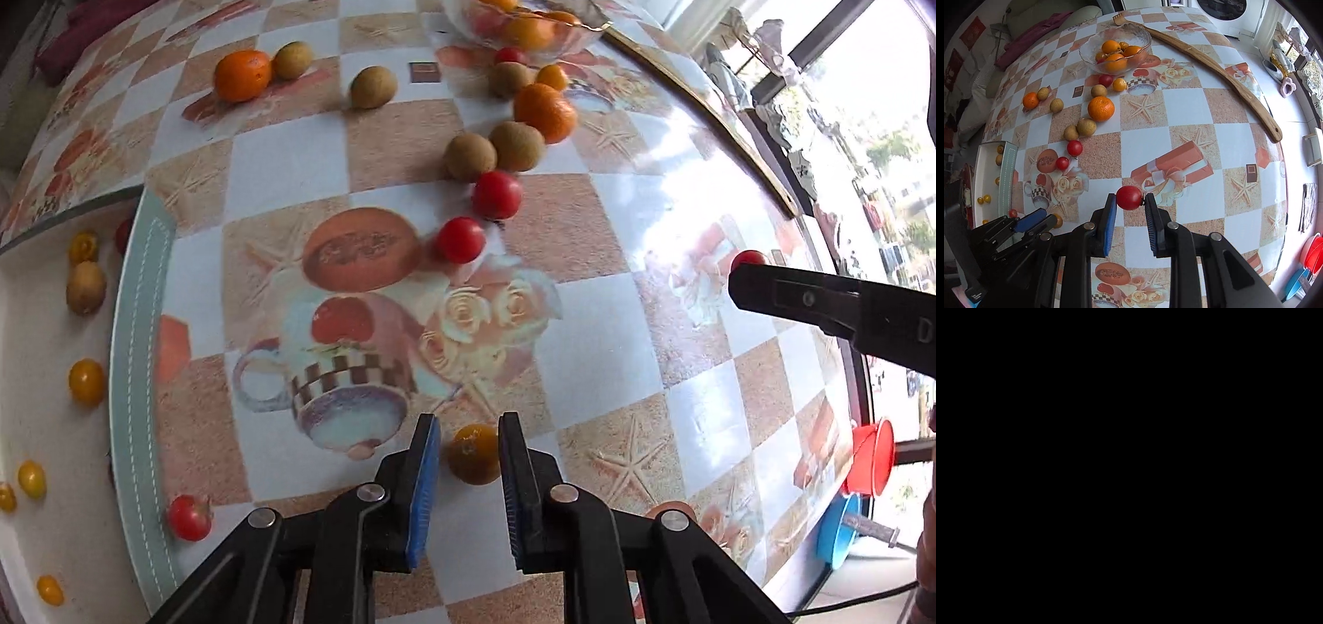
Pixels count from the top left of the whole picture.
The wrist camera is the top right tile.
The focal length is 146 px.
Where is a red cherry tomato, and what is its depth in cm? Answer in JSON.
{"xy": [1128, 197], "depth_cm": 11.6}
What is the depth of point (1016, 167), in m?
0.233
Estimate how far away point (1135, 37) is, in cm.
20.8
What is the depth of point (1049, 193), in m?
0.204
